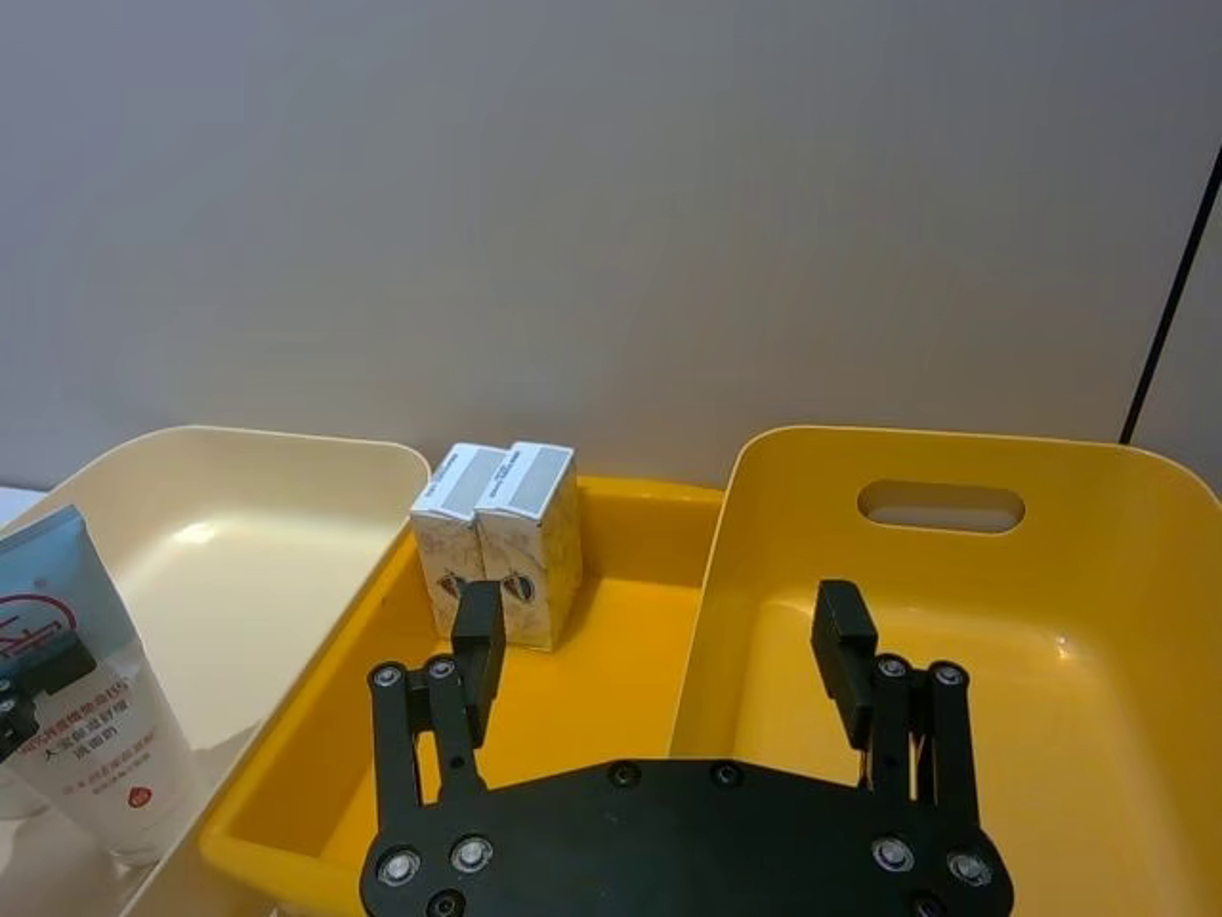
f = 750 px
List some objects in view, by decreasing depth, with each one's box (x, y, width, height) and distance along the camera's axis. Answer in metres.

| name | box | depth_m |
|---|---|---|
| yellow plastic bin | [670, 428, 552, 489] | 0.385 |
| small white box | [411, 443, 95, 193] | 0.377 |
| small white box | [475, 443, 107, 207] | 0.367 |
| yellow plastic bin | [200, 478, 522, 437] | 0.323 |

